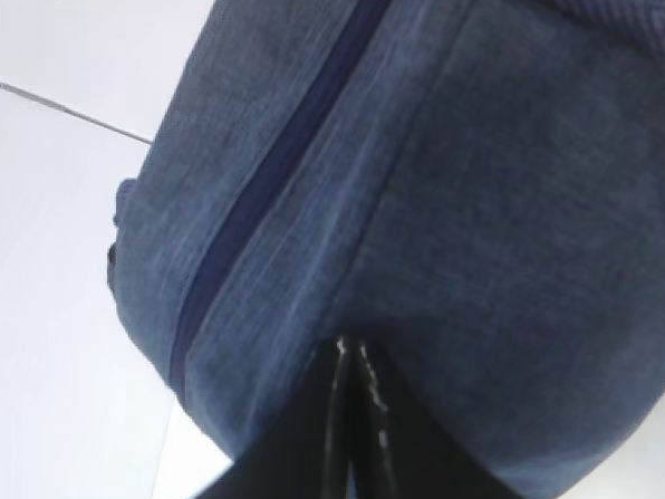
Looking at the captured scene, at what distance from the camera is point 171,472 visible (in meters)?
0.505

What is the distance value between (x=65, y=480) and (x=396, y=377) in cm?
45.8

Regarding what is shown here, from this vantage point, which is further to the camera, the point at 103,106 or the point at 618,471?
the point at 103,106

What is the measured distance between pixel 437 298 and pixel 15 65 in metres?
0.390

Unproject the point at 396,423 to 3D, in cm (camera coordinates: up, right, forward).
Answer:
(-2.6, 1.0, 8.3)

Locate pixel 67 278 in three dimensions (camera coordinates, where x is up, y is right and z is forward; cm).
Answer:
(-2.2, -20.7, 43.6)

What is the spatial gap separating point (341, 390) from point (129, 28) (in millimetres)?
411

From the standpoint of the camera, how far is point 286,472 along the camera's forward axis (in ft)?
0.234

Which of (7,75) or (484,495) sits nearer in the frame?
(484,495)

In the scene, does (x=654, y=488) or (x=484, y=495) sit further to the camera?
(x=654, y=488)

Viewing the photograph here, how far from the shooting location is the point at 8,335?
1.364 ft

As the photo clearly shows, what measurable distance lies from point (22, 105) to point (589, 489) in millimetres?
419

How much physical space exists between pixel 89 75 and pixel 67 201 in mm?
96

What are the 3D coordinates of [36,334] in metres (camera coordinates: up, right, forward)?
(-0.065, -0.226, 0.428)

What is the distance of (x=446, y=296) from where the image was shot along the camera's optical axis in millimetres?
109

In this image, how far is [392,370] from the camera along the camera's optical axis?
0.332 ft

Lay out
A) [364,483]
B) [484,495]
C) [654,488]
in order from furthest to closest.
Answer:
1. [654,488]
2. [364,483]
3. [484,495]

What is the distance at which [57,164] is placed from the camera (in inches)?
16.36

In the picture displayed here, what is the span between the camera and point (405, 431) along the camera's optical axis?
3.21 inches

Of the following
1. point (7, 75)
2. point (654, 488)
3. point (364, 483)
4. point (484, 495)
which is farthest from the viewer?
point (7, 75)

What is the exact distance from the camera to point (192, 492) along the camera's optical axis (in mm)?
473

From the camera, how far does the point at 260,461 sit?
7.5cm
